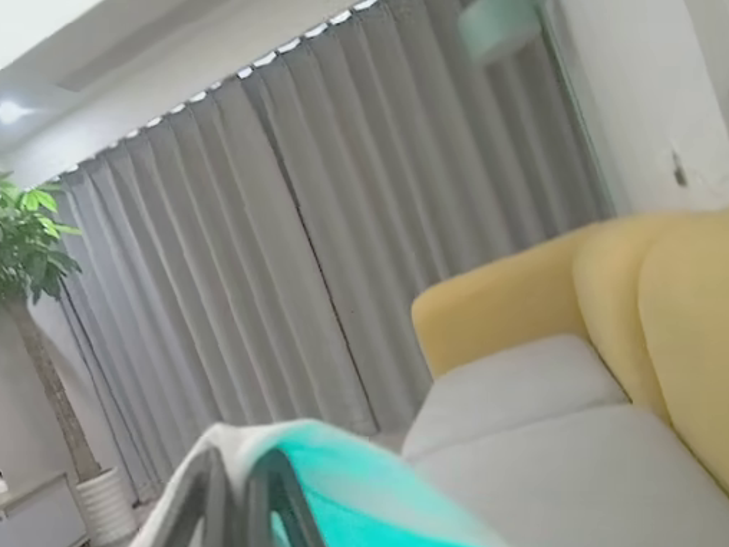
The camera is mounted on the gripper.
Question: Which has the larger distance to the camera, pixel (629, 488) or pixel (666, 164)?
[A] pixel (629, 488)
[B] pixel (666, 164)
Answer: B

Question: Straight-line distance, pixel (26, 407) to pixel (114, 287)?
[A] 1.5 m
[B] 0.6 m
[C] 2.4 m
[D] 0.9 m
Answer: D

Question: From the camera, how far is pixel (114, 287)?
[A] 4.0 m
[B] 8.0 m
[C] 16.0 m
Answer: A

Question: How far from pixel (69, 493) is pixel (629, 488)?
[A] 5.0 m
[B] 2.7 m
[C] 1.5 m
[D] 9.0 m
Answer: B

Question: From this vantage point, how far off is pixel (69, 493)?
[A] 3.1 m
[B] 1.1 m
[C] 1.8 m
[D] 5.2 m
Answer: A

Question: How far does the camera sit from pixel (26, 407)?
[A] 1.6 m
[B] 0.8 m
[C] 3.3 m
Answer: C

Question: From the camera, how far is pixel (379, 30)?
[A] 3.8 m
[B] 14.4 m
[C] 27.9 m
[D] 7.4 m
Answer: A

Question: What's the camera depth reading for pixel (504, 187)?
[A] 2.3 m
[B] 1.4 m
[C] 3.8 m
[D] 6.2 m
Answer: C

